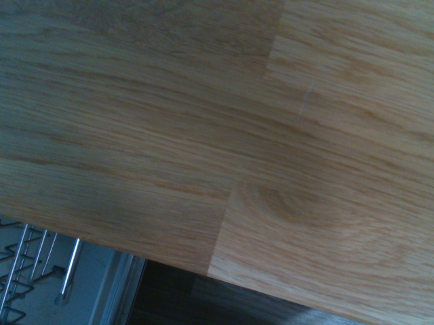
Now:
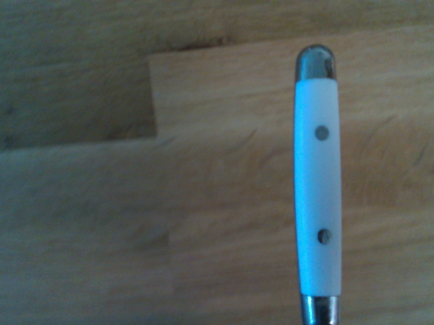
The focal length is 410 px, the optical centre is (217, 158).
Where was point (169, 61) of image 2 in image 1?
out of view
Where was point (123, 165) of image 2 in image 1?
out of view
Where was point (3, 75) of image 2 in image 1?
out of view
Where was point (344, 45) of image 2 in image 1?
out of view
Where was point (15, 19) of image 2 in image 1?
out of view
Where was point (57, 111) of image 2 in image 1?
out of view
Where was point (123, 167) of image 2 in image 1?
out of view
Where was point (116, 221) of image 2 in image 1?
out of view
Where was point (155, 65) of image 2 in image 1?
out of view
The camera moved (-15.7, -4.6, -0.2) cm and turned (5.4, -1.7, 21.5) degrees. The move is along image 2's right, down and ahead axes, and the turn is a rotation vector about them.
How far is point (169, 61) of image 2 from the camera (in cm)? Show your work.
Match in image 1: out of view, so can't triangulate
Estimated depth ≈ 23.0 cm
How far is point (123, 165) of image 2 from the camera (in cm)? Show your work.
Match in image 1: out of view, so can't triangulate
Estimated depth ≈ 22.6 cm
